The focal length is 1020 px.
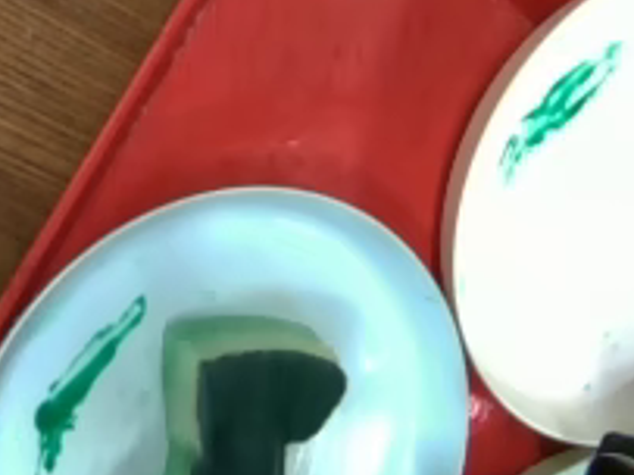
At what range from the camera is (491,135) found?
1.218ft

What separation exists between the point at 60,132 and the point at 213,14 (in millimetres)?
62

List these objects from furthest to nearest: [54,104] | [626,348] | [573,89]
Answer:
[626,348] > [573,89] > [54,104]

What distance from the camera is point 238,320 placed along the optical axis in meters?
0.337

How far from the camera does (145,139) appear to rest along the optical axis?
314 millimetres

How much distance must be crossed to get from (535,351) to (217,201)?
157mm

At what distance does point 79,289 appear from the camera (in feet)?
1.014

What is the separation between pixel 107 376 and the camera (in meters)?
0.322

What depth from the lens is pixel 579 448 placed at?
0.437 meters

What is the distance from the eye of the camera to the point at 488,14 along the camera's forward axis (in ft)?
1.236

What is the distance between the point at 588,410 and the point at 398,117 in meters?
0.145

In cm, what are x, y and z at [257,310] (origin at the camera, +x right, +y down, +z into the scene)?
(-2.1, 2.4, 34.7)

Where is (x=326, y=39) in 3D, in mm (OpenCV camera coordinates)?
(2, -66, 342)

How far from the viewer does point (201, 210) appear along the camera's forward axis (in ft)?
1.049

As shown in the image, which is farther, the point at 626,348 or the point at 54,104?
the point at 626,348

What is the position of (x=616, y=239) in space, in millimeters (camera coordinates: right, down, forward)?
(111, -1, 429)

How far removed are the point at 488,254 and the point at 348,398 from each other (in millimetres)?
73

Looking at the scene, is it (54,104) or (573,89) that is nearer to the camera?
(54,104)

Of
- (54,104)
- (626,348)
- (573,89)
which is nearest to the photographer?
(54,104)

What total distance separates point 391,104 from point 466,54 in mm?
35

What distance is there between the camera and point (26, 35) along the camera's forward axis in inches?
11.38

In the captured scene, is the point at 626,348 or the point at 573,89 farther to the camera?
the point at 626,348
